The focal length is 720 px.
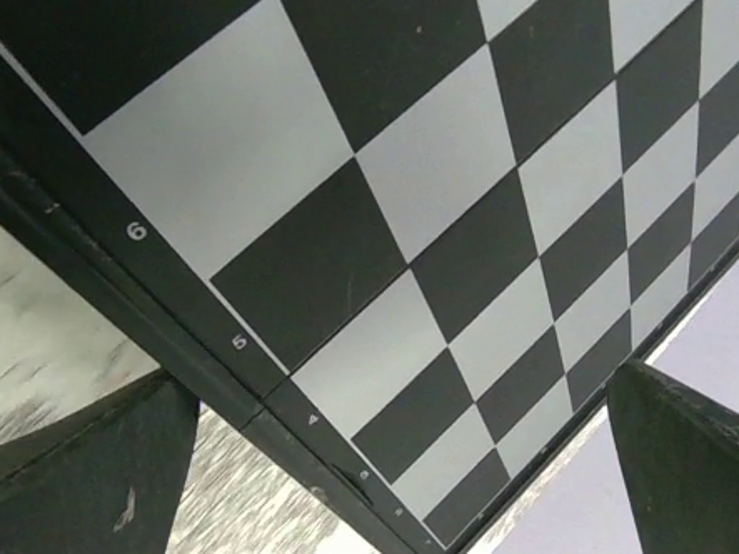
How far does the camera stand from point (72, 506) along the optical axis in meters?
0.095

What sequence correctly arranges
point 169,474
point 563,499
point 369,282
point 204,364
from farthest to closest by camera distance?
point 563,499 → point 369,282 → point 204,364 → point 169,474

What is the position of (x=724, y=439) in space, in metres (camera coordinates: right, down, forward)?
(0.048, 0.022, 0.094)

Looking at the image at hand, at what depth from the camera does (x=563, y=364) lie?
268mm

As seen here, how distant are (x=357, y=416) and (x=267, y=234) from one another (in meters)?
0.070

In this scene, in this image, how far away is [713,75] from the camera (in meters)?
0.244

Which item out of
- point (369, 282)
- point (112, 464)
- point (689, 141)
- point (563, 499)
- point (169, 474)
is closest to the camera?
point (112, 464)

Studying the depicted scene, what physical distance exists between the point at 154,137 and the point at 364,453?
118 millimetres

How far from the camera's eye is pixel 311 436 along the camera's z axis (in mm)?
191

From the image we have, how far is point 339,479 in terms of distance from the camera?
20.9 centimetres

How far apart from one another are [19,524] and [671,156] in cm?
23.3

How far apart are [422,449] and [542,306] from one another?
6.2 centimetres

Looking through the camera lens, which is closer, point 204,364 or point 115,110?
point 115,110

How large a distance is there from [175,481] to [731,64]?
22.9cm

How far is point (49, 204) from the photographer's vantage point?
0.120 m

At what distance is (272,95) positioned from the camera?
138 mm

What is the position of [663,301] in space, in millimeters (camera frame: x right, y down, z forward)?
(126, 10, 303)

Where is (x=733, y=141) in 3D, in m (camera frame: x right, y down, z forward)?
(0.143, -0.053, 0.276)

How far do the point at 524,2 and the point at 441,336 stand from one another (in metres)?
0.092

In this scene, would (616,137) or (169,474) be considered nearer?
(169,474)

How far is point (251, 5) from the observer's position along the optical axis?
127 millimetres

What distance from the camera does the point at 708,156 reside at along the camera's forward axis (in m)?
0.268

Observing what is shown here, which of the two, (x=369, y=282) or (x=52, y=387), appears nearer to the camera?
(x=52, y=387)
